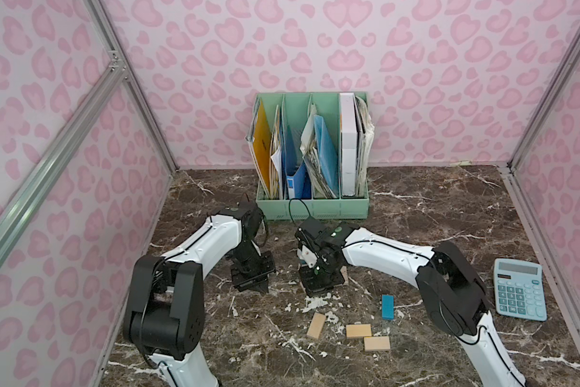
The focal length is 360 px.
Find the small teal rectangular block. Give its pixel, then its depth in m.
(388, 302), 0.915 m
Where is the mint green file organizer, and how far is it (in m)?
(312, 148), 0.959 m
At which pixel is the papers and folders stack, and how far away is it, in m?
(301, 153), 0.960 m
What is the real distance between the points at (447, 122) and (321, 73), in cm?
43.5
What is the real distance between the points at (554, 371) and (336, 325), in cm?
50.6
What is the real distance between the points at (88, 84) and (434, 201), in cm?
99.6
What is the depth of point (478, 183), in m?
1.189
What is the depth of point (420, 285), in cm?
55.2
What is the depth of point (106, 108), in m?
0.945
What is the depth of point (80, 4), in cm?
82.3
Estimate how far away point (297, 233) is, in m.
0.805
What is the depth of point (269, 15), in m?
0.901
